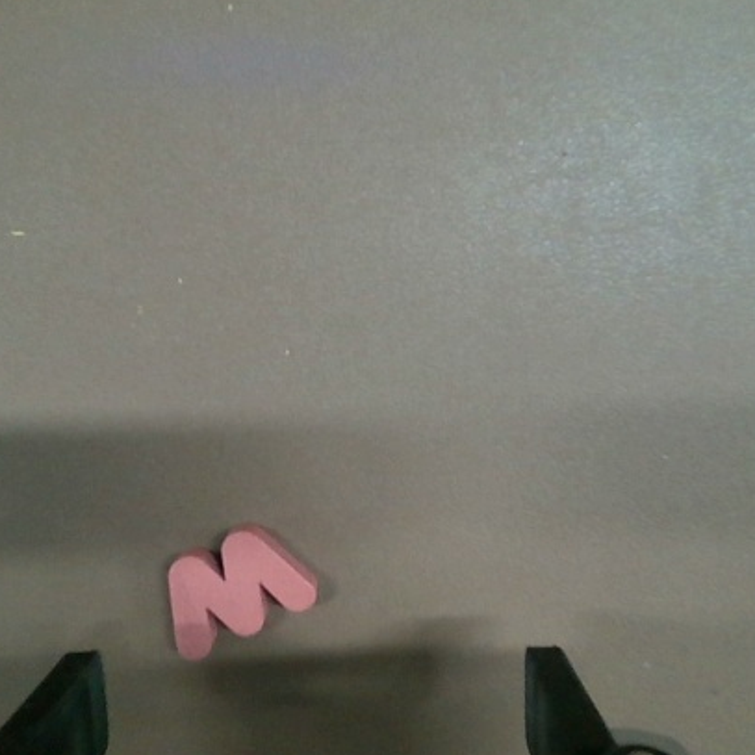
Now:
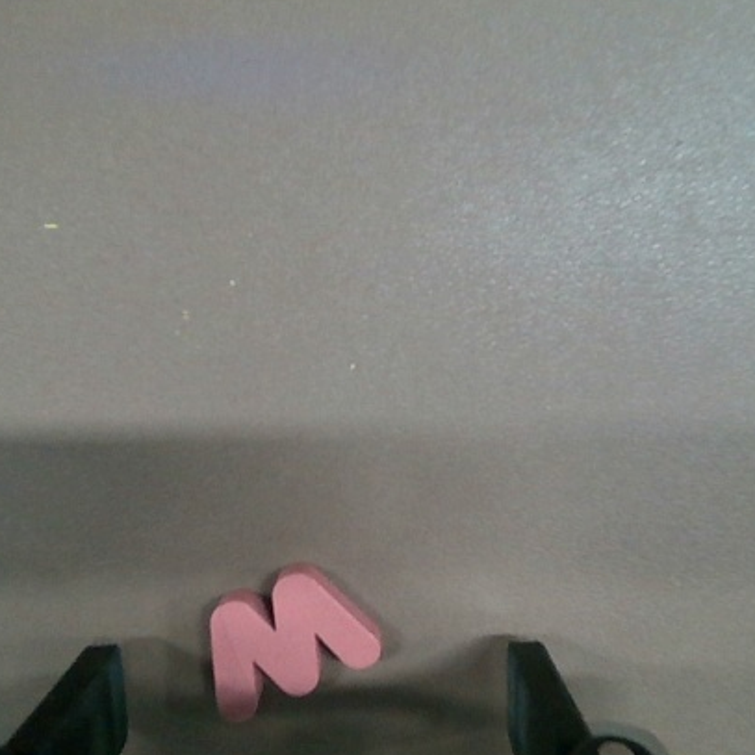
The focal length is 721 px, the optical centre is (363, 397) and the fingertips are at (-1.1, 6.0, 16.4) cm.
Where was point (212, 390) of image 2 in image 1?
[165, 375]
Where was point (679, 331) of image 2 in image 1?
[568, 316]
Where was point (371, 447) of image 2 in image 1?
[305, 422]
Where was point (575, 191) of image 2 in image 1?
[477, 197]
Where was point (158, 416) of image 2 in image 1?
[118, 399]
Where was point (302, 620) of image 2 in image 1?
[248, 571]
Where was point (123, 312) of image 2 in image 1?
[84, 308]
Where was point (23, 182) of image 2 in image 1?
out of view
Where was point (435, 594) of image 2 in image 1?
[365, 547]
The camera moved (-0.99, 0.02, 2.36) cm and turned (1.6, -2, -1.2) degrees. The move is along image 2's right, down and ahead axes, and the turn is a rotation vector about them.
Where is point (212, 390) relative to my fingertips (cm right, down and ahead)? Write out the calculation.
In image 1: (165, 375)
Lens distortion: small
With the camera's turn undone = (165, 375) rotated by (-1.6, 2, 1.2) degrees = (192, 391)
Disparity in x = 192 - 212 = -20 px
Pixels from centre = 192 - 363 = -171 px
Depth = (focal length × move right - pixels from centre × move ahead) / disparity = (721 × (-0.99) - (-171) × 2.36) / (-20) = (-713.79 - (-403.56)) / (-20) = -310.23 / (-20) = 15.5 cm
Right of the camera = (x - centre x) × depth / focal length = (212 - 363) × 15.5 / 721 = -3.2 cm
Down from the camera = (y - centre y) × depth / focal length = (390 - 397) × 15.5 / 721 = -0.2 cm
From the fingertips = (right, down, depth) - fingertips = (-3.2, -0.2, 15.5) - (-1.1, 6.0, 16.4) = (-2.1, -6.2, -0.9) cm
Would the fingertips close on that exact spot? no
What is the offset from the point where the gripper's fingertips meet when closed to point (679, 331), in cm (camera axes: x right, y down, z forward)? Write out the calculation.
In image 1: (568, 316)
Lens distortion: small
With the camera's turn undone = (568, 316) rotated by (-1.6, 2, 1.2) degrees = (596, 340)
Disparity in x = 596 - 679 = -83 px
Pixels from centre = 596 - 363 = 233 px
Depth = (focal length × move right - pixels from centre × move ahead) / disparity = (721 × (-0.99) - 233 × 2.36) / (-83) = (-713.79 - 549.88) / (-83) = -1263.67 / (-83) = 15.2 cm
Right of the camera = (x - centre x) × depth / focal length = (679 - 363) × 15.2 / 721 = 6.7 cm
Down from the camera = (y - centre y) × depth / focal length = (331 - 397) × 15.2 / 721 = -1.4 cm
From the fingertips = (right, down, depth) - fingertips = (6.7, -1.4, 15.2) - (-1.1, 6.0, 16.4) = (7.8, -7.4, -1.2) cm
Would the fingertips close on that exact spot? no
